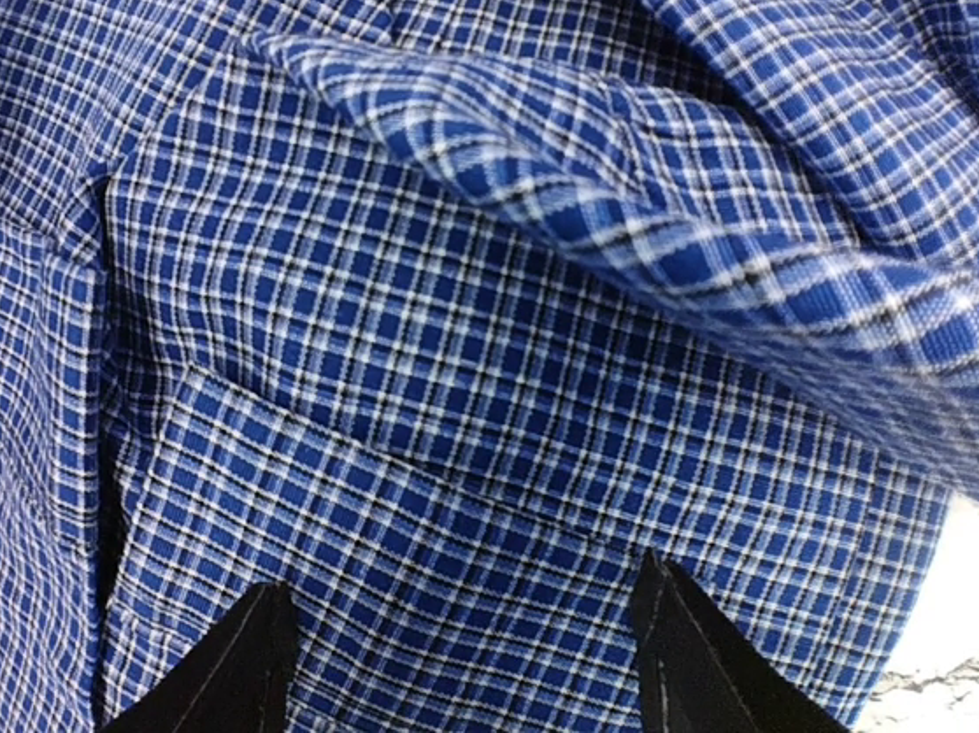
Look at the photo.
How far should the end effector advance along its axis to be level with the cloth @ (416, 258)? Roughly 34 mm.
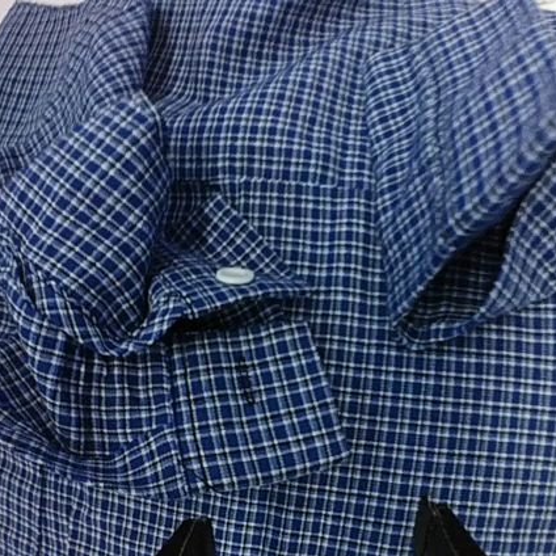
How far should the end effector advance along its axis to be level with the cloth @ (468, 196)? Roughly 51 mm.
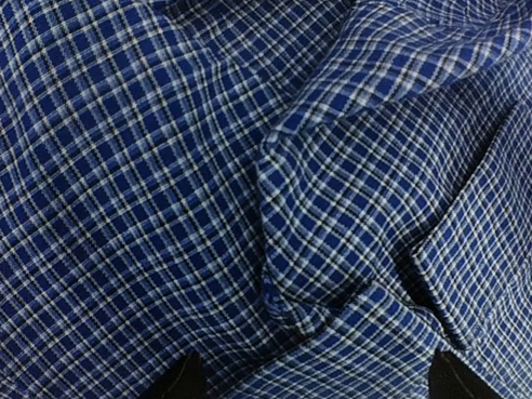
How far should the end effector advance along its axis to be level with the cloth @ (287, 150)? Roughly 29 mm.
